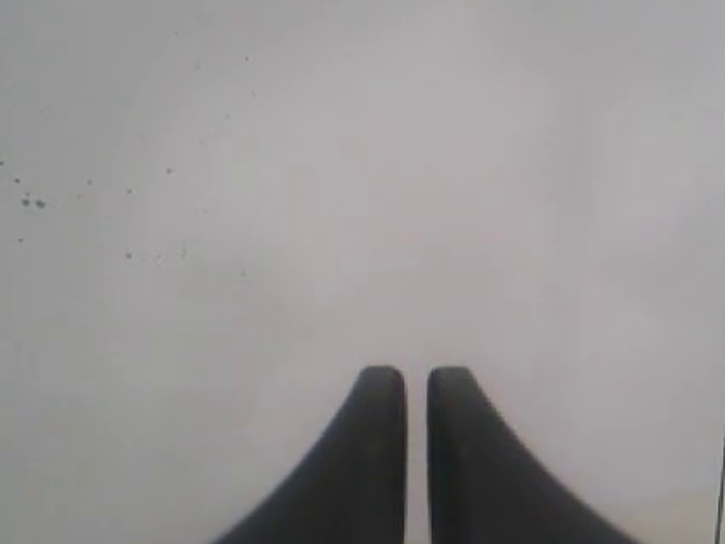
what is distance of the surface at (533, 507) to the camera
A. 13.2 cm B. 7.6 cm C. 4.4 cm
B. 7.6 cm
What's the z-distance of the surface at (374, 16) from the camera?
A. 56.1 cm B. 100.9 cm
A. 56.1 cm
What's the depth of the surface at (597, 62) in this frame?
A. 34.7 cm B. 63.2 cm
B. 63.2 cm
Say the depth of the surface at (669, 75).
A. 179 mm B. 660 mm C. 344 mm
B. 660 mm
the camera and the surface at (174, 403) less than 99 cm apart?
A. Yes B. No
A. Yes
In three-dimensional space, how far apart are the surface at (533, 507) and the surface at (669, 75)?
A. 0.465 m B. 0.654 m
B. 0.654 m
